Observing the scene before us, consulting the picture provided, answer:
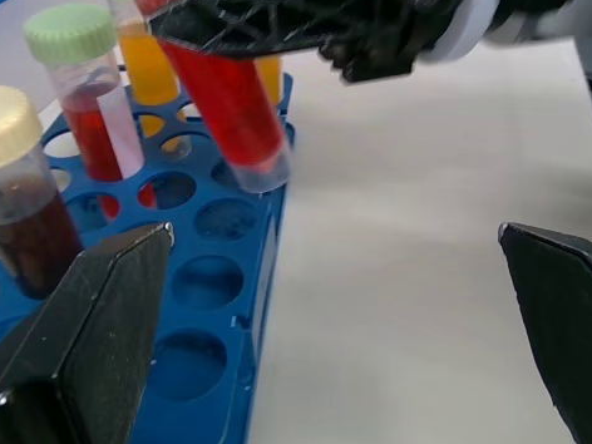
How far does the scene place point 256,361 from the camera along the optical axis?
207 millimetres

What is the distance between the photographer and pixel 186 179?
0.236 metres

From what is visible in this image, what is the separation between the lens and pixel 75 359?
0.061 metres

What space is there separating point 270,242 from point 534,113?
23.3 centimetres

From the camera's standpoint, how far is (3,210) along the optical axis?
156 mm

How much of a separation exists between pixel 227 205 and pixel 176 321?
6.8 centimetres

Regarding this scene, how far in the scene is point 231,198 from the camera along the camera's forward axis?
224mm

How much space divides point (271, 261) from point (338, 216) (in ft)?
0.184

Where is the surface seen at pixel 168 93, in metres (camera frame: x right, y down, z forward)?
(-0.072, -0.073, 0.280)

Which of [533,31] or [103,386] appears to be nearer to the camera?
[103,386]

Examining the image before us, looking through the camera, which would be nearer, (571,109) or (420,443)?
(420,443)

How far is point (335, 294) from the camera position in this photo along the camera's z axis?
0.781 ft

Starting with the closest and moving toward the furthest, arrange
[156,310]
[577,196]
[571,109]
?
1. [156,310]
2. [577,196]
3. [571,109]

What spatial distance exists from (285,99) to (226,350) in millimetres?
163

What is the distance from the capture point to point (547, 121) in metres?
0.343

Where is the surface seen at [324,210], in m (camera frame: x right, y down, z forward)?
(0.016, -0.007, 0.280)

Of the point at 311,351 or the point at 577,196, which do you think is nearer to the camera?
the point at 311,351

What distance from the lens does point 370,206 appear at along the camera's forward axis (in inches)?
11.08

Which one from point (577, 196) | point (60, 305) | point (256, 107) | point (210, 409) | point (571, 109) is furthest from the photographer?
point (571, 109)

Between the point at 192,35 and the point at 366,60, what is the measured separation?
2.33 inches

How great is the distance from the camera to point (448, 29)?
0.527 feet

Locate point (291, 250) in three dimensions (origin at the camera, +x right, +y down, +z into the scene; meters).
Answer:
(-0.003, 0.015, 0.260)

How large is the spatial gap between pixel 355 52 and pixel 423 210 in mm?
135
